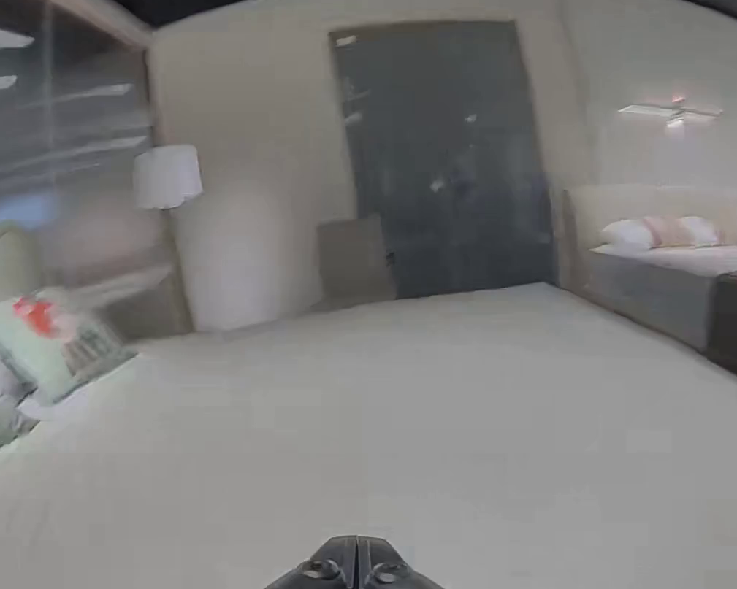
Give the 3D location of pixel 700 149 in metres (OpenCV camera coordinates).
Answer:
(2.832, -1.383, 2.741)

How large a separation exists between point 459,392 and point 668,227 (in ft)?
8.621

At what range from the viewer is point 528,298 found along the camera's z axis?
4.031 feet

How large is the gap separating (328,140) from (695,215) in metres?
2.802

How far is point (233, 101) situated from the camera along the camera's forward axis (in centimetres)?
278.6

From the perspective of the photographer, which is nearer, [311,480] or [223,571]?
[223,571]

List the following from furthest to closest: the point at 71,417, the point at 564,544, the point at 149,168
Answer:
1. the point at 149,168
2. the point at 71,417
3. the point at 564,544

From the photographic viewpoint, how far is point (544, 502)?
34.3cm

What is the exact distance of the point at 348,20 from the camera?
2695mm

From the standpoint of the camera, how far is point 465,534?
0.321 meters

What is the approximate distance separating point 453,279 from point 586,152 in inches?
57.33

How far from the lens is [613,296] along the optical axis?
93.09 inches

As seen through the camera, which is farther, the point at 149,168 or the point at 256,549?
the point at 149,168

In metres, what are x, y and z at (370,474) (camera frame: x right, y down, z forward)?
(0.003, 0.203, 0.440)

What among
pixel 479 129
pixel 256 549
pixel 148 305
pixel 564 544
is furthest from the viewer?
pixel 479 129

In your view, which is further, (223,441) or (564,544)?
(223,441)

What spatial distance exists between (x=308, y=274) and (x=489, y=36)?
89.09 inches

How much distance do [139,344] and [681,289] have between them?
7.982 feet

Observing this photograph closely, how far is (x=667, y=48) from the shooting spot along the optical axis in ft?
8.620

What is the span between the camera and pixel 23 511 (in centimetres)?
39.8

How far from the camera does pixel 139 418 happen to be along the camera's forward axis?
69.6 cm

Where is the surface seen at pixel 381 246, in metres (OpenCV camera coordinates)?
(0.065, -0.244, 2.085)

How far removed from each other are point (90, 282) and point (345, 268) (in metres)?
1.335
